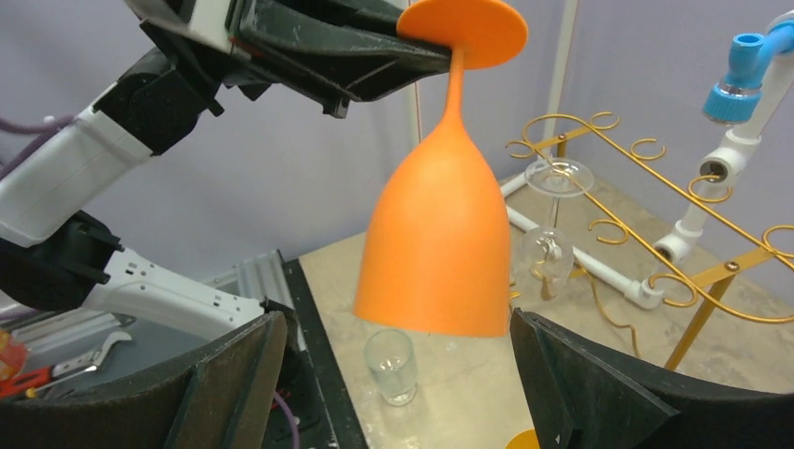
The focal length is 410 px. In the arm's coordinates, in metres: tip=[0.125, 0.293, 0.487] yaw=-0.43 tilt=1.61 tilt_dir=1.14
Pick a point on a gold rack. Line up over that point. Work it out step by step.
Gold rack: at (715, 276)
Where the gripper would land: below the image
Error right in the image ≈ 0.233 m
Error up in the image ≈ 0.116 m
Image right, in the arm's axes = (cos(yaw), sin(yaw)) = (cos(-0.43), sin(-0.43)) = (0.909, -0.417)
Image up, in the arm's axes = (-sin(yaw), cos(yaw)) = (0.417, 0.909)
Move = error right * image right + error up * image up = 0.233 * (0.909, -0.417) + 0.116 * (0.417, 0.909) = (0.260, 0.008) m
Goal = tip + move = (0.125, 0.293) + (0.260, 0.008) = (0.385, 0.301) m
Length of the move = sqrt(0.260^2 + 0.008^2) = 0.260 m
Lined up to begin with (within 0.02 m)? 0.260 >= 0.02, so no
